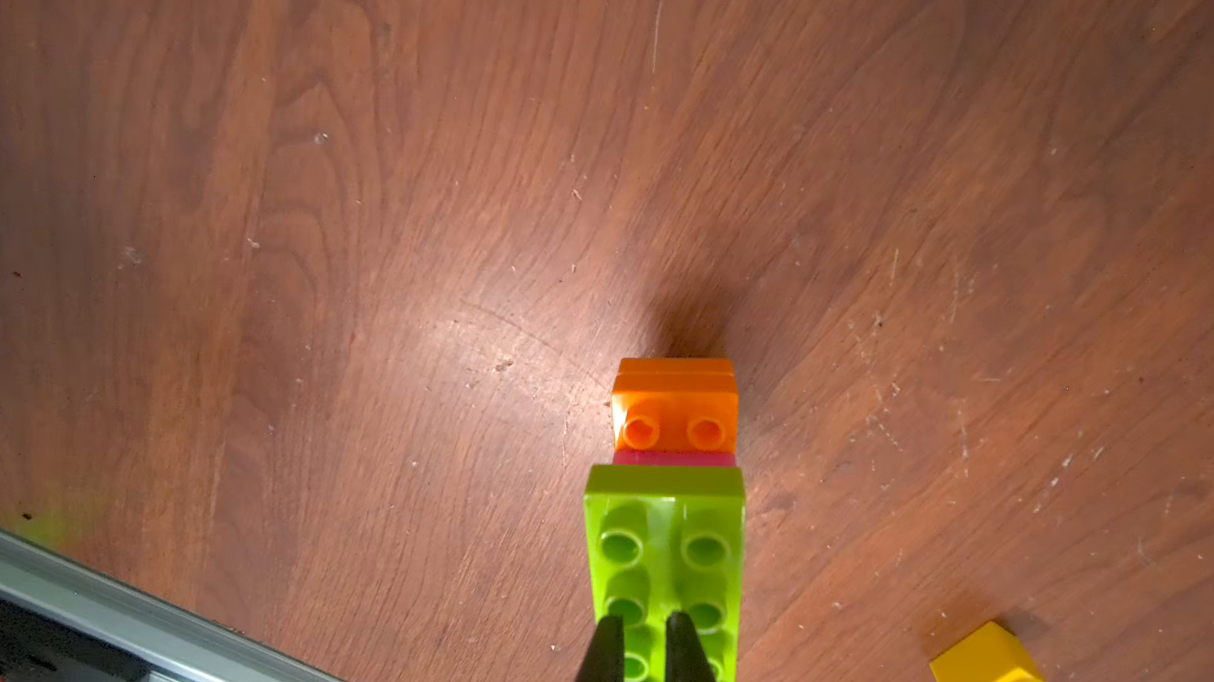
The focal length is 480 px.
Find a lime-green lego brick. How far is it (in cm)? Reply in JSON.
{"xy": [665, 514], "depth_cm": 9.5}
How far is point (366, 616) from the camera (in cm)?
22.4
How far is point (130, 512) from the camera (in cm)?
21.1
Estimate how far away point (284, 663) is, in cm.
26.1
